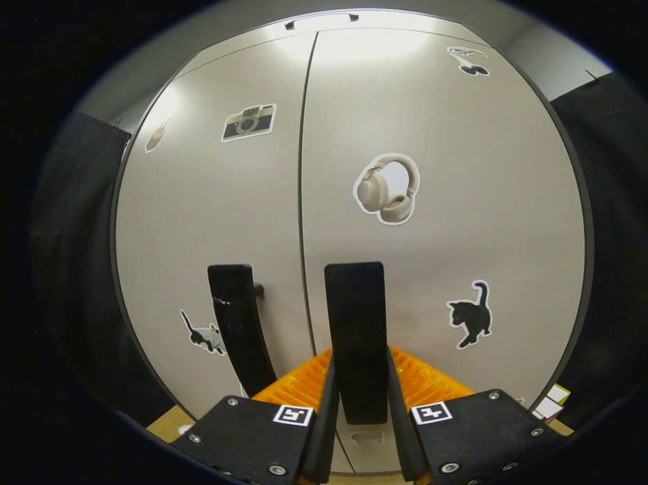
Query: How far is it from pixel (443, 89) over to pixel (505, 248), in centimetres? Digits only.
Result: 17.0
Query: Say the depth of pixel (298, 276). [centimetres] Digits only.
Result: 15.6
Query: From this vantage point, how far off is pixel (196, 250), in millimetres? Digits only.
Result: 175
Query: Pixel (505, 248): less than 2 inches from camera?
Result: No.
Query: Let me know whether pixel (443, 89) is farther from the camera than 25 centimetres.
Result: No.
